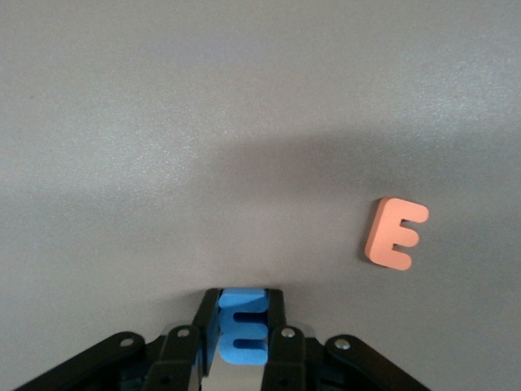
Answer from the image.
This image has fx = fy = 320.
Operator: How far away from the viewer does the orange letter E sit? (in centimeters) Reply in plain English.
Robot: The orange letter E has a depth from the camera of 14.3 cm.
